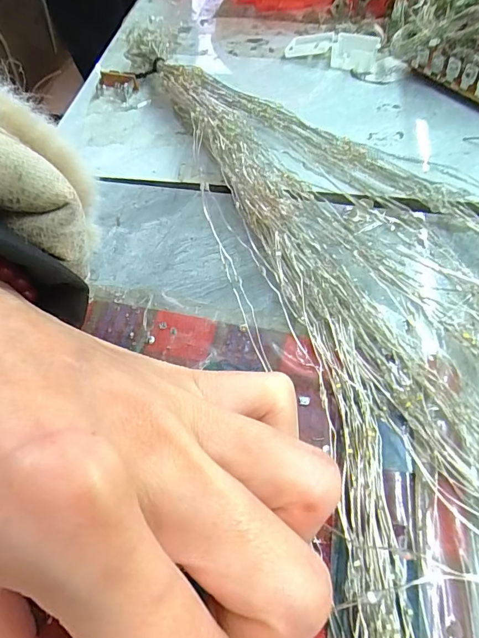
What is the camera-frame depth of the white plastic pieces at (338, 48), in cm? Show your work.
Edges: (290, 41), (376, 57)
Real size across the line of sight ~ 5.3 cm
Size in pixels = sqrt((376 - 290)**2 + (57 - 41)**2) = 87 px
Focal length ~ 430 px
Depth = focal length * real size / size in pixels = 430 * 5.3 / 87 = 26.2 cm
